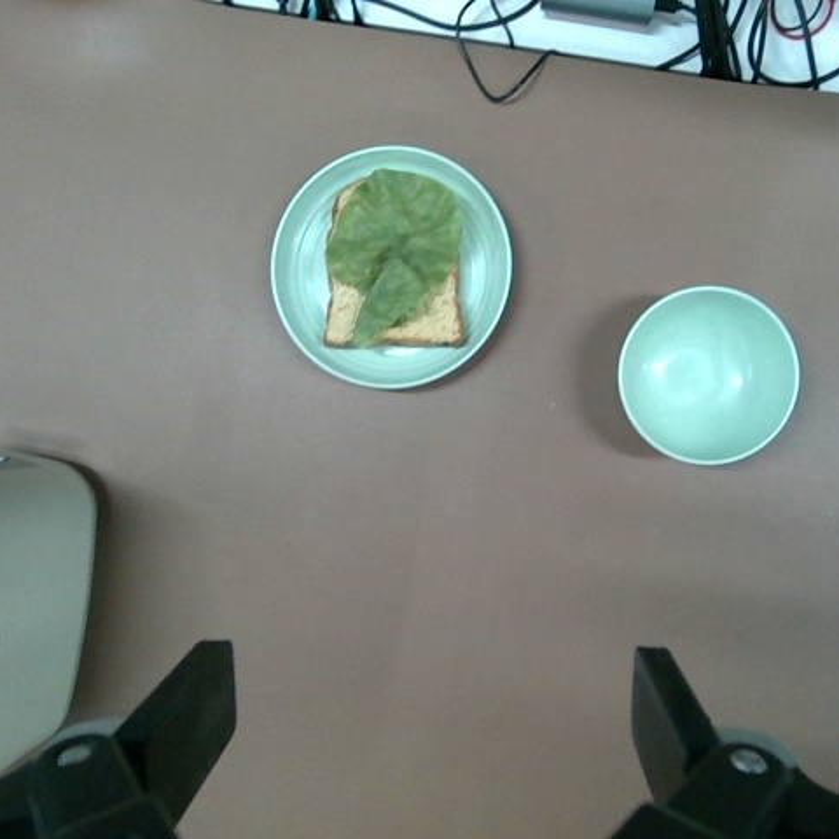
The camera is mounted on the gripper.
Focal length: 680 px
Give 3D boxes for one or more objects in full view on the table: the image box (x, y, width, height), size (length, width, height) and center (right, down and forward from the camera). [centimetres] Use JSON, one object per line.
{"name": "light green bowl", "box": [619, 287, 182, 178], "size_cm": [13.1, 12.9, 4.9], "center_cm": [22.5, -3.3, 52.3]}
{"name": "light green plate", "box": [271, 147, 241, 243], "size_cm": [19.7, 19.5, 2.1], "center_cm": [-2.3, -12.5, 57.4]}

